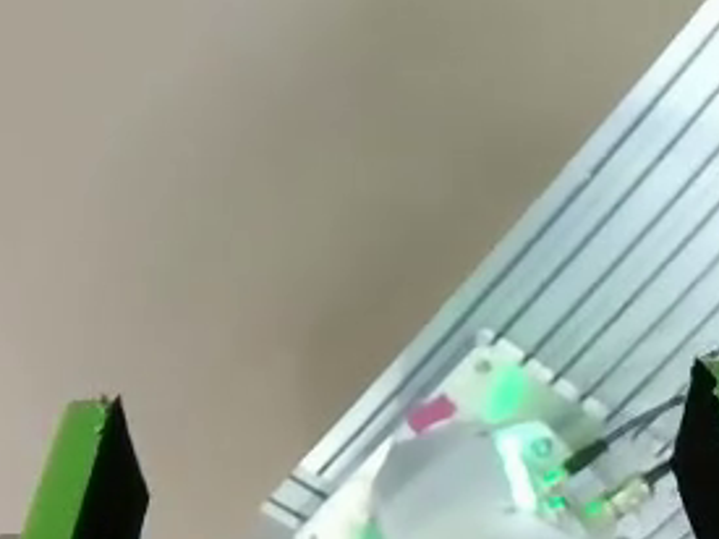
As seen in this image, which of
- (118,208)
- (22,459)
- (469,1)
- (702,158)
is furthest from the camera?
(702,158)

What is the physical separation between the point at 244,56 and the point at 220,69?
0.014 meters

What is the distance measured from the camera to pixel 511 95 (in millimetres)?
463

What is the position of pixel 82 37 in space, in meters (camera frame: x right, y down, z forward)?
(-0.138, -0.113, 0.448)

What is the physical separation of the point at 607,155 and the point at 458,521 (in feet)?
0.881

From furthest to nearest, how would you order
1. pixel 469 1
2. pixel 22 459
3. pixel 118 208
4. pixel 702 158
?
pixel 702 158, pixel 22 459, pixel 118 208, pixel 469 1

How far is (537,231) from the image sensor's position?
0.648 m

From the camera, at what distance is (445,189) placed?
48.5 centimetres

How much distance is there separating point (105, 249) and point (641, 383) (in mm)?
420

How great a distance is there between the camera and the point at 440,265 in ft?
1.656

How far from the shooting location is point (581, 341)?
2.256 ft

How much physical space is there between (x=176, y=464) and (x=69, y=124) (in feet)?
0.720

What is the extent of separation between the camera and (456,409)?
70.3 cm

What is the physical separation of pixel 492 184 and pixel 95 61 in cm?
21.2

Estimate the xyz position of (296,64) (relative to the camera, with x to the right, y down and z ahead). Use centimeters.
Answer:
(-3.1, -10.0, 45.5)

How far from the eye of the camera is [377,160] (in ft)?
1.568

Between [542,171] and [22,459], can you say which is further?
[22,459]

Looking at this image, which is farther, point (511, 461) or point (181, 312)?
point (511, 461)

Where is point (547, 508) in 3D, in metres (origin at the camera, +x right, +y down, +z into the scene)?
(0.133, 0.171, 0.653)

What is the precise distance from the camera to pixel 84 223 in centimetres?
49.4

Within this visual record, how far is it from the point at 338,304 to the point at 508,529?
0.738ft

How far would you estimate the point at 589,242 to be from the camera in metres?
0.652

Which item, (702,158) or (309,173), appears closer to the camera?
(309,173)
